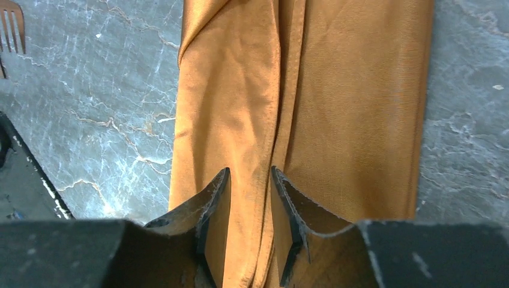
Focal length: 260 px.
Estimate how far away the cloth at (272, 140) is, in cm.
16.7
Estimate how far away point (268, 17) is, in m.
0.16
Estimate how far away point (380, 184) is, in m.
0.14
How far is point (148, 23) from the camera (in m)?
0.21
